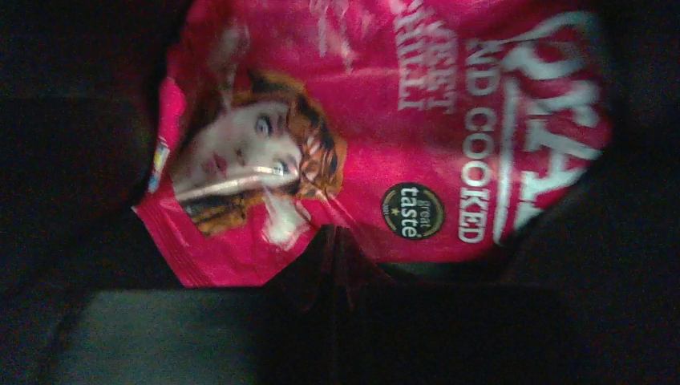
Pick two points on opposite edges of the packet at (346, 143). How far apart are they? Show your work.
Actual size ≈ 19.1 cm
Edges: (158, 143), (606, 143)
Size in pixels = 606 − 158 = 448 px
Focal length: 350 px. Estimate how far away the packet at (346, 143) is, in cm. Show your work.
Distance from the camera = focal length × actual size ÷ size in pixels = 350 × 19.1 ÷ 448 = 14.9 cm
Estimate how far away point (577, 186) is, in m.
0.130
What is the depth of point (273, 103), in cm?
15.5
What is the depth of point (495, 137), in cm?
13.1
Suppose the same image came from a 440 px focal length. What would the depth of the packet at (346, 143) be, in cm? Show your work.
Distance from the camera = focal length × actual size ÷ size in pixels = 440 × 19.1 ÷ 448 = 18.8 cm
